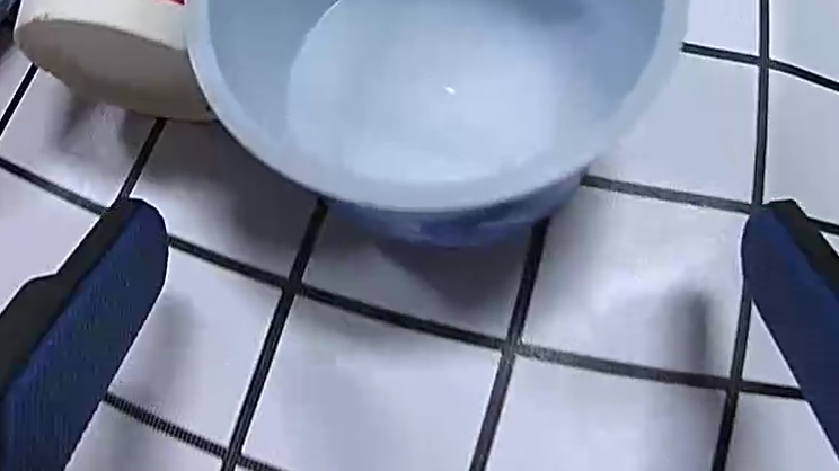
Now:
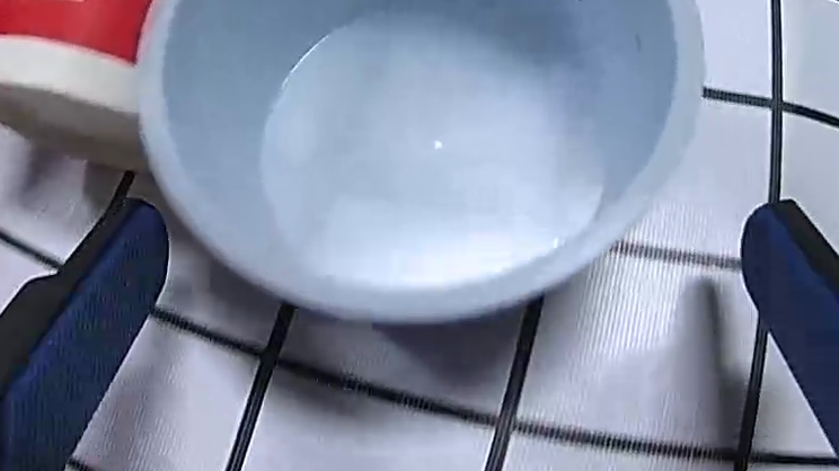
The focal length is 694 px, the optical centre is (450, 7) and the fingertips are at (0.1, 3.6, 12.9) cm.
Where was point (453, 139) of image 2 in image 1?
[463, 85]
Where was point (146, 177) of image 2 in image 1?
[180, 123]
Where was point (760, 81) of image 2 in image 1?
[747, 41]
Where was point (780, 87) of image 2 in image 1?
[767, 47]
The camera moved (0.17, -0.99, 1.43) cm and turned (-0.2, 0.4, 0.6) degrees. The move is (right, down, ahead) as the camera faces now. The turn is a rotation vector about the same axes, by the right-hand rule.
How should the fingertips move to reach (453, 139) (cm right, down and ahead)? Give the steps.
Same point in image 1: (463, 85)
Lens distortion: small
Corrected for the turn = (463, 85) rotated by (0.2, -0.4, -0.6) degrees = (459, 82)
Parallax in y = 82 - 139 = -57 px
Pixels from centre = 82 - 7 = 75 px
Depth = (focal length * move down - pixels from centre * move ahead) / parallax = (694 * (-0.99) - 75 * 1.43) / (-57) = (-687.06 - 107.25) / (-57) = -794.31 / (-57) = 13.9 cm
Right of the camera = (x - centre x) * depth / focal length = (453 - 450) * 13.9 / 694 = 0.1 cm
Down from the camera = (y - centre y) * depth / focal length = (139 - 7) * 13.9 / 694 = 2.6 cm
Offset = (right, down, depth) - fingertips = (0.1, 2.6, 13.9) - (0.1, 3.6, 12.9) = (0.0, -1.0, 1.0) cm
Between the fingers? maybe
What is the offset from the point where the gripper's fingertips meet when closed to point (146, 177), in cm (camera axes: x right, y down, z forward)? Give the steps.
Same point in image 1: (180, 123)
Lens distortion: too large to triangulate
Depth by eye ~ 14.0 cm
Right of the camera ~ -6.7 cm
Down from the camera ~ 3.8 cm
Offset = (right, down, depth) - fingertips = (-6.7, 3.8, 14.0) - (0.1, 3.6, 12.9) = (-6.8, 0.2, 1.1) cm
Between the fingers? no
